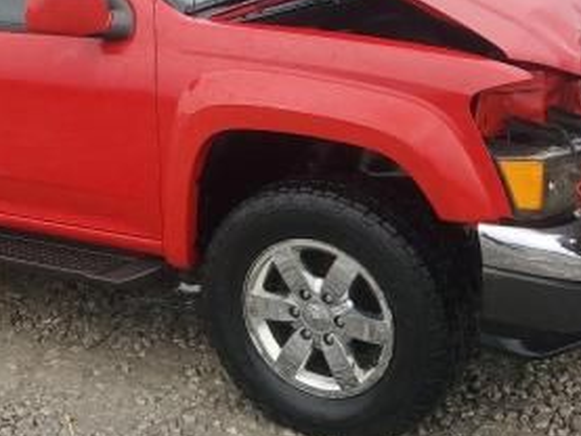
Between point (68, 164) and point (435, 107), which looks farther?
point (68, 164)

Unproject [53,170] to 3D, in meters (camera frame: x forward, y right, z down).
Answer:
(3.79, -0.86, -0.17)

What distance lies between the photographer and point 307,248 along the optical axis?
3.41 meters

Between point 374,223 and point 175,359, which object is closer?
point 374,223

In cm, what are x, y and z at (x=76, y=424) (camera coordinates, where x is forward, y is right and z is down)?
(371, -75, 72)

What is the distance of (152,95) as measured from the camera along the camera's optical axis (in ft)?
11.4

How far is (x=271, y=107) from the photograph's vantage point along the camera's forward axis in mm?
3267

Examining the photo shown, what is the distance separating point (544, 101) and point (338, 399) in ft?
3.69

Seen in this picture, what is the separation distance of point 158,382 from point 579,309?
161cm

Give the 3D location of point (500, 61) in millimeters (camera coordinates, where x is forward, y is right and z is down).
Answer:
(3142, 597, -452)

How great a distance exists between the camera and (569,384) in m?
3.92

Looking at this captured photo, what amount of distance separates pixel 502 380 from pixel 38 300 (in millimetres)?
2034

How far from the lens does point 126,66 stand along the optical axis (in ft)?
11.5

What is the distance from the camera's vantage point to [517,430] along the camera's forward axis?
12.0 feet

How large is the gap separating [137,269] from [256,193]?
1.83ft

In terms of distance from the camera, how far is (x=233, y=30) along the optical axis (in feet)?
11.1

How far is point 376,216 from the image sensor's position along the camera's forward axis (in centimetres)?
326

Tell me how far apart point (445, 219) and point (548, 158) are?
33 centimetres

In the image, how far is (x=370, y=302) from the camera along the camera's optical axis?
3.42m

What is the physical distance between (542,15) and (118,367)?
2015 millimetres
